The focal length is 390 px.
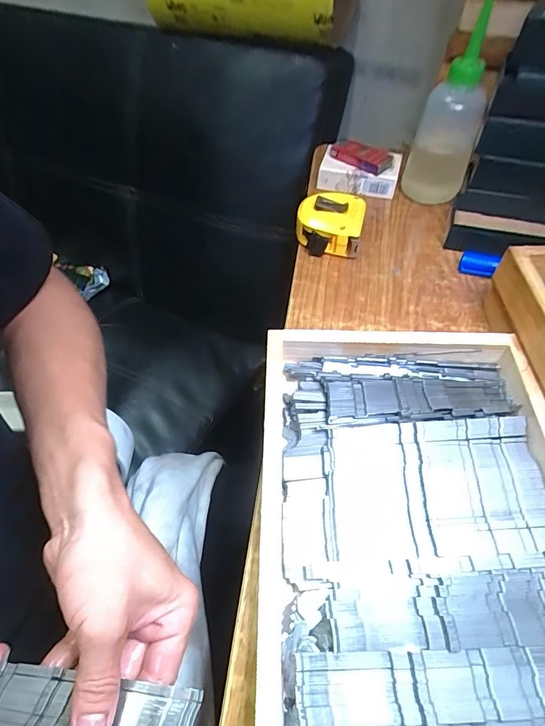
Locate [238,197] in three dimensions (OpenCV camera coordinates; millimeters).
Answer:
(-66, -283, 817)

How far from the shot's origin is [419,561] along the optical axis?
21.3 cm

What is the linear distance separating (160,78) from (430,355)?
2.422ft

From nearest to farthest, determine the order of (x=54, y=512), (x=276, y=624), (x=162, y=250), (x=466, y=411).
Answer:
(x=276, y=624)
(x=54, y=512)
(x=466, y=411)
(x=162, y=250)

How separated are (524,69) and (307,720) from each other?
0.53 m

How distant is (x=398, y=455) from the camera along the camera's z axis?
26.1 cm

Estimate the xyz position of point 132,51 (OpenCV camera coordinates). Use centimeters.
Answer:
(-25.5, -52.9, 84.3)

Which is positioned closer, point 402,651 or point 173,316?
point 402,651

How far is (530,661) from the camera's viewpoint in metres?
0.18

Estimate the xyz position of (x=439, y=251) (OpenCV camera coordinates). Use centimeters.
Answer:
(17.4, -10.5, 45.8)

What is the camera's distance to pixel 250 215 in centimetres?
81.0

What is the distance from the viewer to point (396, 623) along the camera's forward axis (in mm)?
189

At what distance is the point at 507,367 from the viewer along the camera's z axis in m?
0.32

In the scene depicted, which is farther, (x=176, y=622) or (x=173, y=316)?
(x=173, y=316)

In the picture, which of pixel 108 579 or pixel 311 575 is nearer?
pixel 108 579

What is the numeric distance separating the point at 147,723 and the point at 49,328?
0.27m

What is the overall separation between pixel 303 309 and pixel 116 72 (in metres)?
0.73

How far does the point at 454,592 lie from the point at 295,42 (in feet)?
2.67

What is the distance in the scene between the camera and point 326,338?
0.32m

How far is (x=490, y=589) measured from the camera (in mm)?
202

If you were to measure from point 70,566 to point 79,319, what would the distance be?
0.20 metres

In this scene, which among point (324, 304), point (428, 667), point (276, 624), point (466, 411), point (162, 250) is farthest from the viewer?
point (162, 250)

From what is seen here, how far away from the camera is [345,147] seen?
52.6 centimetres
